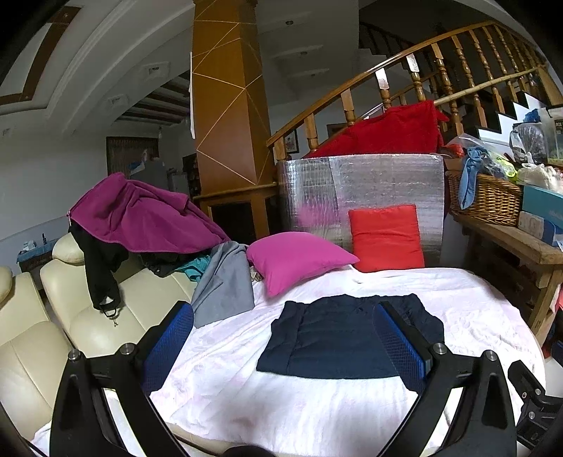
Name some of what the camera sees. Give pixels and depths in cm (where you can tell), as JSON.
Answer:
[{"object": "grey cloth", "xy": [225, 284], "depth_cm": 83.7}, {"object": "cream leather sofa", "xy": [32, 344]}, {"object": "purple fleece", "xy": [141, 218], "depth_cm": 64.5}, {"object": "magenta cushion", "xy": [299, 260], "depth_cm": 80.2}]

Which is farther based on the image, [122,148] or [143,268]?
[122,148]

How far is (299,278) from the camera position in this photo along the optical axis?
2.582ft

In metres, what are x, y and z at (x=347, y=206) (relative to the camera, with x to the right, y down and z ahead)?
(0.383, -0.196, 1.197)

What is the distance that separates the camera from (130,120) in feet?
10.30

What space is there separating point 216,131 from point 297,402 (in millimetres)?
1261

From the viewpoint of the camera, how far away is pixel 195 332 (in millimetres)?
670

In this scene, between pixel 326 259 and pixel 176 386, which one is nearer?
pixel 176 386

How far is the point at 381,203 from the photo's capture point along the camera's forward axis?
1.12m

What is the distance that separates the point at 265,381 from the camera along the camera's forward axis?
450 millimetres

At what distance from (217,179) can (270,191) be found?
1.016 feet

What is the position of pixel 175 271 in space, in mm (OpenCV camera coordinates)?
(-420, 123, 780)

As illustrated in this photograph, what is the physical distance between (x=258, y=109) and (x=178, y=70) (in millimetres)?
2121

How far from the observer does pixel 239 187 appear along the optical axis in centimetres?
112.5

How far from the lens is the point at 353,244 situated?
1.10 m

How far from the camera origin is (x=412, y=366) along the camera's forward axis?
0.210ft

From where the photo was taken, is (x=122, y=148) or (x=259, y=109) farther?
(x=122, y=148)

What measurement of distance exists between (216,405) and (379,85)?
1.63m
